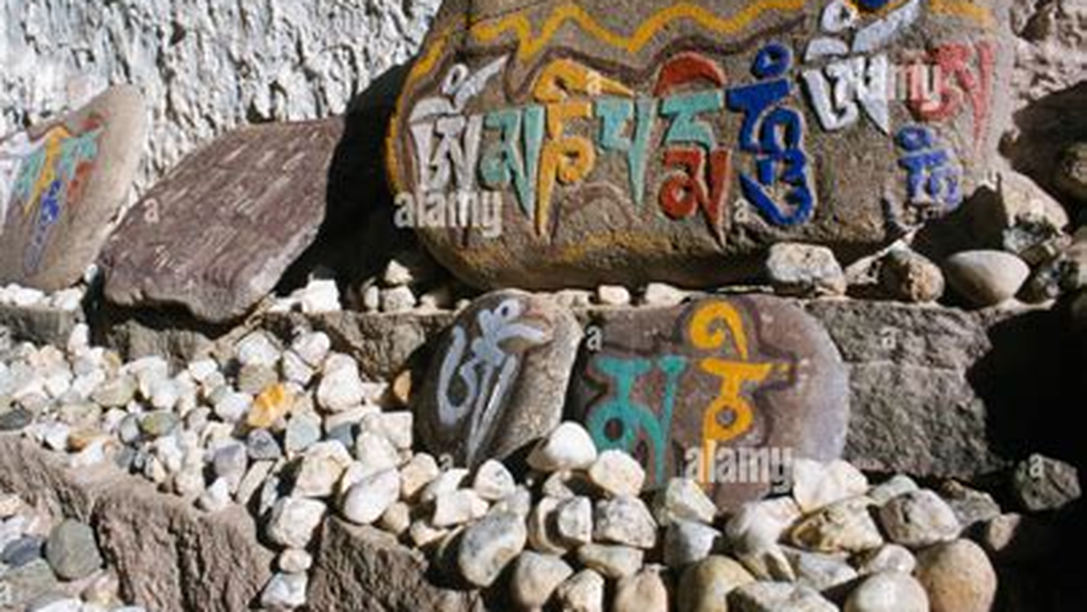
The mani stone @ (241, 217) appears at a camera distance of 68 inches.
